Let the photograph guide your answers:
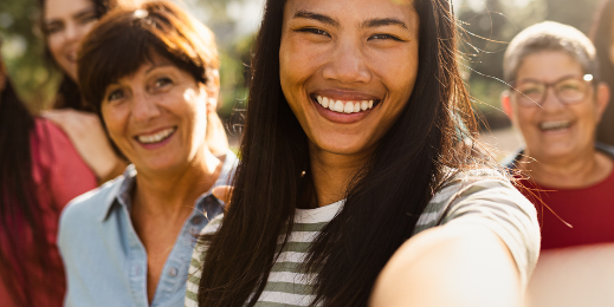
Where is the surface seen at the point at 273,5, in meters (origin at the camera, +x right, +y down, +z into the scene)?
(-0.09, -0.40, 1.54)

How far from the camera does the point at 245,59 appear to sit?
225 centimetres

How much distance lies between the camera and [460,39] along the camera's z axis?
157 centimetres

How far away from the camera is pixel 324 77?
4.76 feet

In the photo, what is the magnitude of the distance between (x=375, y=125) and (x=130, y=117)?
1.22 meters

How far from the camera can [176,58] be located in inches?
90.3

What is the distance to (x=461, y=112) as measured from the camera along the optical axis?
1.54 m

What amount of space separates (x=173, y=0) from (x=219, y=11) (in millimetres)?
15591

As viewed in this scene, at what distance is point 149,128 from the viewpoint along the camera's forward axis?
2287mm

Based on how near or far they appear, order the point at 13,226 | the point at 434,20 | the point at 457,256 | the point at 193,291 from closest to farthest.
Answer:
the point at 457,256 < the point at 434,20 < the point at 193,291 < the point at 13,226

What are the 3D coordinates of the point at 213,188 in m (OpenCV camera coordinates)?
(-0.36, 0.13, 2.18)

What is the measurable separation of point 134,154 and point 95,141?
90 cm

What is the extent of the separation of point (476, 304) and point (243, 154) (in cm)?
110

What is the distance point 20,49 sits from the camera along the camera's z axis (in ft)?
57.1

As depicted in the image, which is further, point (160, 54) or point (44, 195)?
point (44, 195)

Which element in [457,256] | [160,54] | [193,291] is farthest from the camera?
[160,54]

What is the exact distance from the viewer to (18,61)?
55.1ft

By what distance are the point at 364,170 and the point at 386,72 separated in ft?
0.89

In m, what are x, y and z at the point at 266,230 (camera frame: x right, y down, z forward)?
(-0.11, 0.21, 1.53)

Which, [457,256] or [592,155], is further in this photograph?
[592,155]

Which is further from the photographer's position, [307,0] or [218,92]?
[218,92]

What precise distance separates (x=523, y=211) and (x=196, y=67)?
160 cm

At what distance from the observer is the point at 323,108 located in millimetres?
1494
